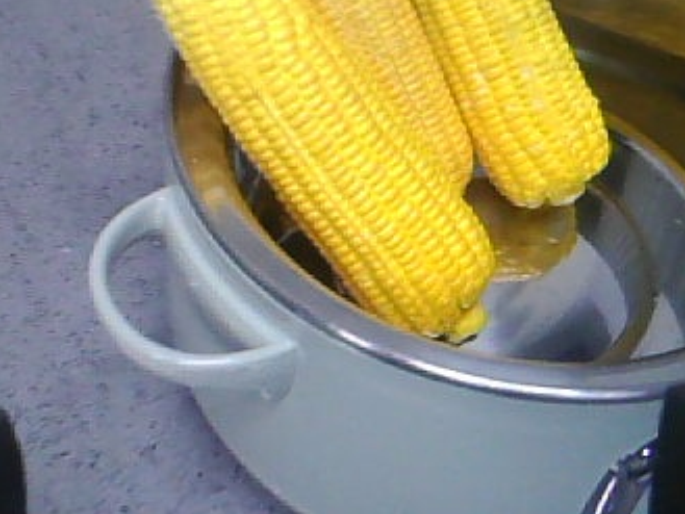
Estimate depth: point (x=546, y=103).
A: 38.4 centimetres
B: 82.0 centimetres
A
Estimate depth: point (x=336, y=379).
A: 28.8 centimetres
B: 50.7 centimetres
A
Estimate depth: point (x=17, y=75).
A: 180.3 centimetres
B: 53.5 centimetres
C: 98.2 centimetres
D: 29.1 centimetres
B
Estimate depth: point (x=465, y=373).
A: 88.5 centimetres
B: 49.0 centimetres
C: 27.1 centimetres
C
